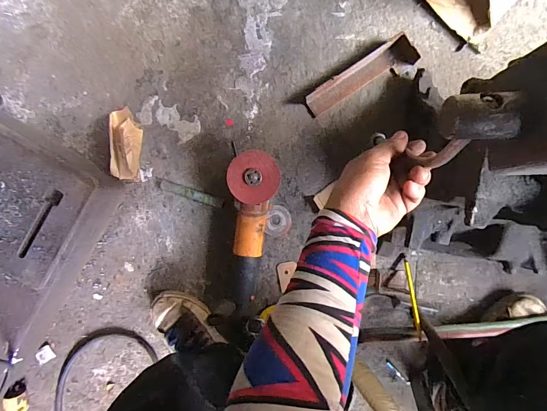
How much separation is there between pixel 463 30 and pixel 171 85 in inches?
23.05

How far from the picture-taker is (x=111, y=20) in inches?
27.77

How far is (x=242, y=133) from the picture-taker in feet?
2.258

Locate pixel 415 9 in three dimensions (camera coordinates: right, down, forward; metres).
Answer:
(0.282, -0.389, 0.681)

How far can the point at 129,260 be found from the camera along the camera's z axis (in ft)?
2.272

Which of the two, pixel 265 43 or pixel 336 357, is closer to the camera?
pixel 336 357

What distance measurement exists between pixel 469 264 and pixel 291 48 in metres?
0.559

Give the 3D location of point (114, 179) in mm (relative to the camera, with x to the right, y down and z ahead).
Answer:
(-318, -53, 675)

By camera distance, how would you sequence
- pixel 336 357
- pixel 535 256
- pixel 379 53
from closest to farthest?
pixel 336 357
pixel 535 256
pixel 379 53

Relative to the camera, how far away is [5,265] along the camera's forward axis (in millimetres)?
635

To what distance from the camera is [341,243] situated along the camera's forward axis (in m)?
0.319

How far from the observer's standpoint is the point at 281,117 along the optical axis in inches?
27.08

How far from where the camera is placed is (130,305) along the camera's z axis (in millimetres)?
701

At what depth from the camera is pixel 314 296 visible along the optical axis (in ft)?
0.952

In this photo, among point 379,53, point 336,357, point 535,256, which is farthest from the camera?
point 379,53

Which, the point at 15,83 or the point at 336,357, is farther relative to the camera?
the point at 15,83

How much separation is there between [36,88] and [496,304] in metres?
1.031

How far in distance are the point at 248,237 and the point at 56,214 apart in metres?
0.361

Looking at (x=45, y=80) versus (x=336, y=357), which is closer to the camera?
(x=336, y=357)

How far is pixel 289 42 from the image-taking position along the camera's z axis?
2.245ft

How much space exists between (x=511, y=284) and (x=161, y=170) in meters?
0.734

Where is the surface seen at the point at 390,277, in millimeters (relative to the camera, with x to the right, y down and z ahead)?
(231, 143, 674)

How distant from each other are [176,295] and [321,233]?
0.453 m
